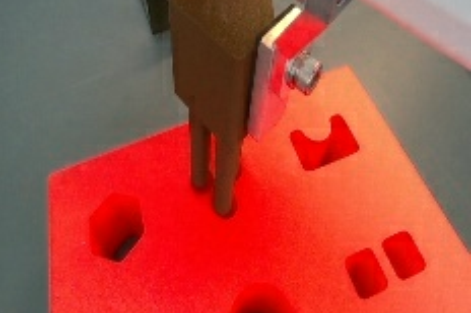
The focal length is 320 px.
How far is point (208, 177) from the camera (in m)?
0.204
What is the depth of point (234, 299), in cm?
17.2
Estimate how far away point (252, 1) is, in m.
0.126
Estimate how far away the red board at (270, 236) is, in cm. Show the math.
Actual size ≈ 24.0 cm
Opposite edges: (51, 236), (457, 236)
Size in the image = 457 - 51 = 406 px
Distance from the camera = focal length * actual size / size in the image = 320 * 24.0 / 406 = 18.9 cm
